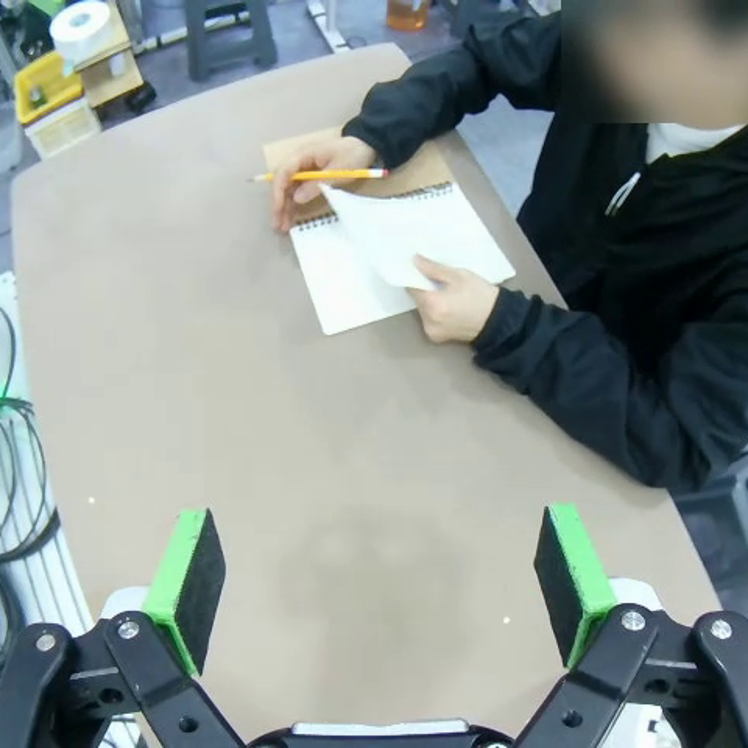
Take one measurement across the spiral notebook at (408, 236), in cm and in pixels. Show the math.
Real size ≈ 21.1 cm
Endpoints: (302, 270), (476, 215)
Size in pixels = √((476 − 302)² + (270 − 215)²) = 182 px
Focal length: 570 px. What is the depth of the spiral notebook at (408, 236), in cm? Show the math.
Distance = focal length × real size / size in pixels = 570 × 21.1 / 182 = 66.1 cm
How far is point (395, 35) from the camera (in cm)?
194.9
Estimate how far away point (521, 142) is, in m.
1.82
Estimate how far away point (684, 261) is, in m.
0.52
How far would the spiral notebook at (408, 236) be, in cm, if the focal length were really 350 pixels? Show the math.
Distance = focal length × real size / size in pixels = 350 × 21.1 / 182 = 40.6 cm
